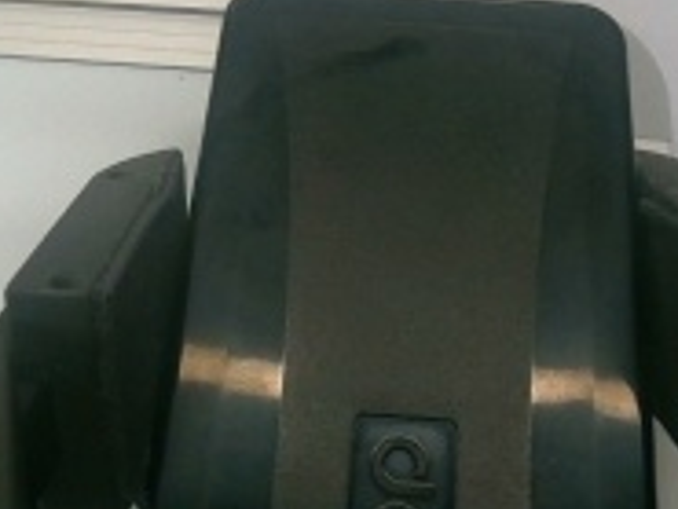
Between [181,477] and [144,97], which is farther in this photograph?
[144,97]

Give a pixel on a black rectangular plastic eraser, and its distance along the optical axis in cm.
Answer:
[408,313], 8.2 cm

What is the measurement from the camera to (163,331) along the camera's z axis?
0.271 ft

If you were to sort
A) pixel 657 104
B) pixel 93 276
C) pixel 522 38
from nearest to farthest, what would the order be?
pixel 93 276 < pixel 522 38 < pixel 657 104

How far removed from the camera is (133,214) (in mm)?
82

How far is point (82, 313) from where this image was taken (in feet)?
0.224

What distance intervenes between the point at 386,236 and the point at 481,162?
0.046 feet

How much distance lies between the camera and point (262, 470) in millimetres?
77

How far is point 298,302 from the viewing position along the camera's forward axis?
8.3cm

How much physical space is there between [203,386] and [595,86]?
5.6 cm

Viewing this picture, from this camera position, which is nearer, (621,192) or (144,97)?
(621,192)

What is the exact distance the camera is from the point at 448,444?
7.7cm

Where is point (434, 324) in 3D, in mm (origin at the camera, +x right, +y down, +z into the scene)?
(10, 7, 82)

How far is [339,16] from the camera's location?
96 mm

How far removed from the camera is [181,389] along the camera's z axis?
0.264 ft

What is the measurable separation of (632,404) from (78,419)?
2.10 inches

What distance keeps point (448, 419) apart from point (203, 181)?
37mm

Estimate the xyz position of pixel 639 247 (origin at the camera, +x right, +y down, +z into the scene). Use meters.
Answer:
(0.033, -0.001, 0.088)
